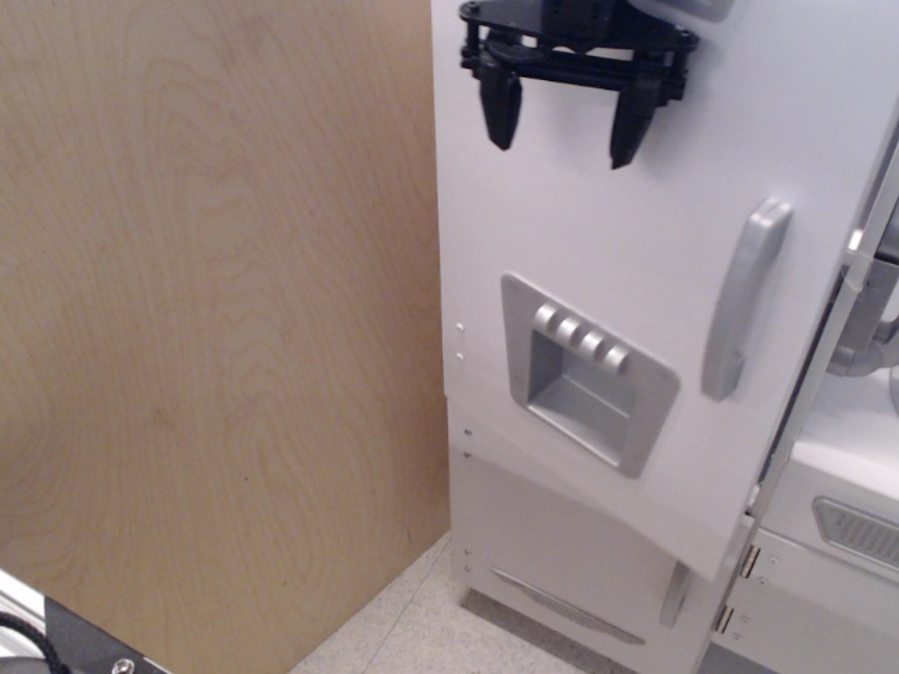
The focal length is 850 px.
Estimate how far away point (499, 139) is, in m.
0.413
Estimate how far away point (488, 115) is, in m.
0.402
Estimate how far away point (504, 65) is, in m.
0.379
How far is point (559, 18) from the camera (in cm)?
35.5
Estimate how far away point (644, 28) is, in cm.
36.6
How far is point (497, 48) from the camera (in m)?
0.380
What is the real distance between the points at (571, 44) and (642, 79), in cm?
3.5
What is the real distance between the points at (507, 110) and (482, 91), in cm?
1.5
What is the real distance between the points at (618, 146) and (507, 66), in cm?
6.4
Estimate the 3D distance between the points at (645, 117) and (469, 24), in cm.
8.8
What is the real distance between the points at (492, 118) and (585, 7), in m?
0.072
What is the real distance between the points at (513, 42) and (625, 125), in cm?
6.4
